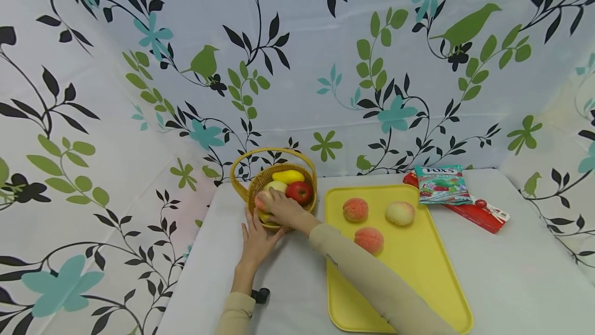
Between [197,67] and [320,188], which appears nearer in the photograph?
[197,67]

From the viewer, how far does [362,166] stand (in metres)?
0.793

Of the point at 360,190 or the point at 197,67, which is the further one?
the point at 360,190

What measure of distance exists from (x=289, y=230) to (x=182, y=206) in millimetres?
345

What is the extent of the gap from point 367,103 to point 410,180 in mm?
329

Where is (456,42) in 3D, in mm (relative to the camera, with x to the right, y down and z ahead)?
(328, -293, 475)

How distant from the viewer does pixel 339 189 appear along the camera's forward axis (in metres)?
0.775

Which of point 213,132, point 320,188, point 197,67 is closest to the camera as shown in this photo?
point 197,67

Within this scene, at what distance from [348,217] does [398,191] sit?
21.2cm

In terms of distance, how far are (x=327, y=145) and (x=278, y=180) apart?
0.719ft

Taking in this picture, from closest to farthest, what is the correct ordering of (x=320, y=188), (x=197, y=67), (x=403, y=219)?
(x=197, y=67) < (x=403, y=219) < (x=320, y=188)

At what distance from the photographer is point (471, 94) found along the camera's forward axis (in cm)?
56.1

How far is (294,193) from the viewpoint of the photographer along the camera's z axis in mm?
716

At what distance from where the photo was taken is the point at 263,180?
2.665 feet

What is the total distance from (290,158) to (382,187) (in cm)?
33.8

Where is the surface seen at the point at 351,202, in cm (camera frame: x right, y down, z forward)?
(14.7, 11.8, 66.7)

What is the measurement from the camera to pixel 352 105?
609 millimetres

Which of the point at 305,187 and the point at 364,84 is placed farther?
the point at 305,187

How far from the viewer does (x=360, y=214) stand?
2.127ft

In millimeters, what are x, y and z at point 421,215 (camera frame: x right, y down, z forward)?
(353, 159, 659)

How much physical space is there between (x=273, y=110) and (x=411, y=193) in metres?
0.519

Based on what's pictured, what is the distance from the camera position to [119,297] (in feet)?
1.610

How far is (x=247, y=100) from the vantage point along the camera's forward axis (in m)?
0.618
